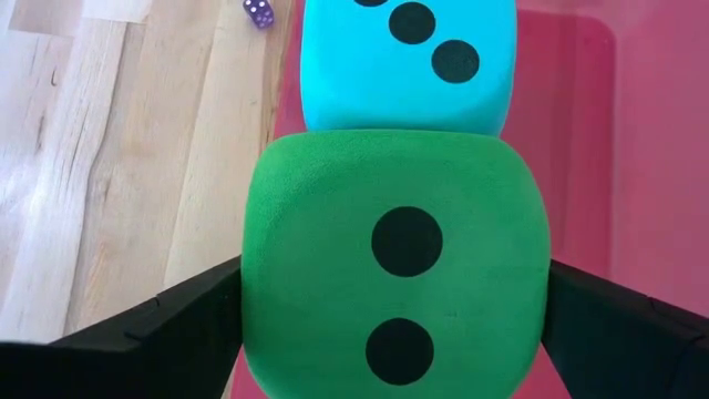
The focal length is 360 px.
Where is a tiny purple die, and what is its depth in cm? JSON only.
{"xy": [264, 21], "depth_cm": 21.8}
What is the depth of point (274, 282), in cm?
8.5
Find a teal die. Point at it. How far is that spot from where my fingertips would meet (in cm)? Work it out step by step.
Where the fingertips would meet: at (390, 265), depth ~ 11.0 cm
Teal die: at (407, 61), depth ~ 12.8 cm
Ahead = object depth - fingertip depth = 12.8 - 11.0 = 1.8 cm
Right of the fingertips ~ 0.8 cm
Down from the fingertips ~ -6.9 cm
Distance = sqrt(ahead**2 + right**2 + down**2) = sqrt(1.8**2 + 0.8**2 + (-6.9)**2) = 7.2 cm
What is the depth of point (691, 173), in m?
0.184
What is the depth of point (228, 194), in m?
0.206
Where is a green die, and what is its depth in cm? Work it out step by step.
Location: (394, 261)
Opposite edges: (243, 264), (548, 264)
Apparent span = 548 - 243 = 305 px
True span ~ 7.5 cm
Depth = focal length * true span / apparent span = 360 * 7.5 / 305 = 8.9 cm
